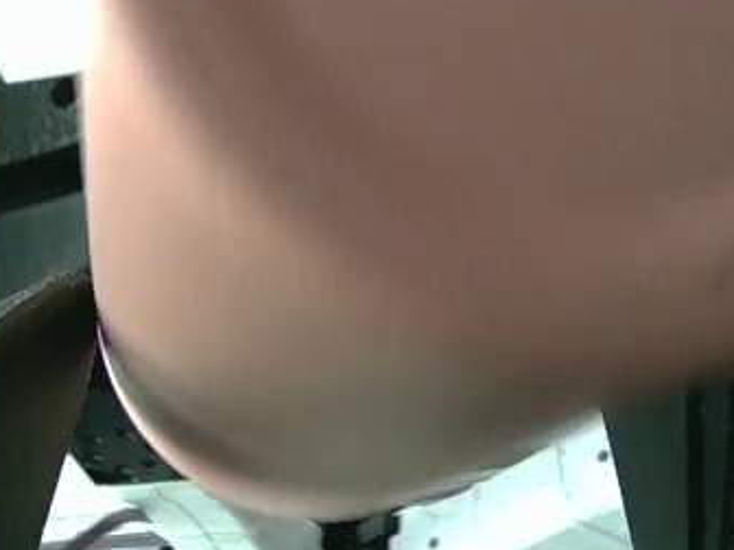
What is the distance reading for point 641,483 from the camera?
0.415 ft

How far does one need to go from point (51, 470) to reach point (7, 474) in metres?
0.017

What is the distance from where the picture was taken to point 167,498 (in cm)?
39.4

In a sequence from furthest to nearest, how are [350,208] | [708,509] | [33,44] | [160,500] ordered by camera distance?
[33,44] > [160,500] > [708,509] > [350,208]

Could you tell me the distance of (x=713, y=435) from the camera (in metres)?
0.100

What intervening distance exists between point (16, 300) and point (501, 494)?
1.214 ft

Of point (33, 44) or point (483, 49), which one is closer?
point (483, 49)

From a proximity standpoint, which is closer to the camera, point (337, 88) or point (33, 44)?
point (337, 88)

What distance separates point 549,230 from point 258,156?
0.019m

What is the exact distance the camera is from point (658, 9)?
0.056 m

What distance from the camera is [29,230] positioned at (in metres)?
0.200

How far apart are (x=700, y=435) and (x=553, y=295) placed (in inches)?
2.35

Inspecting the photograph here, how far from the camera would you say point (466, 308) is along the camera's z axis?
0.180ft

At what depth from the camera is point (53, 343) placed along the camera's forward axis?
0.426 ft

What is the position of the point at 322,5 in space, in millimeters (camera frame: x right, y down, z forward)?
(-3, -17, 54)

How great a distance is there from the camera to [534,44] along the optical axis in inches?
2.17

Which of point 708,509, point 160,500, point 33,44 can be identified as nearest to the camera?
point 708,509

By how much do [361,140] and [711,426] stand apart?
0.220ft

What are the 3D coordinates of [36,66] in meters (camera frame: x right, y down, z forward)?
(-0.262, -0.165, 0.673)

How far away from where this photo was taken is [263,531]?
17.28 inches

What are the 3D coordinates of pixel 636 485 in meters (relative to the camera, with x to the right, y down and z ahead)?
(0.040, 0.031, 0.129)
